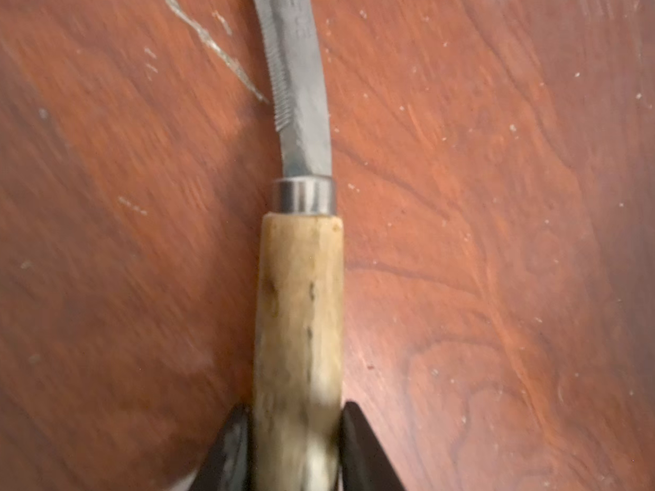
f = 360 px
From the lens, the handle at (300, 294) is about 8.2 cm away.
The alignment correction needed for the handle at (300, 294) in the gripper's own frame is 0.0 cm right and 3.6 cm up.
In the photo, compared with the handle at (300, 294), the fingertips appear lower.
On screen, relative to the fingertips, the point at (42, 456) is lower.
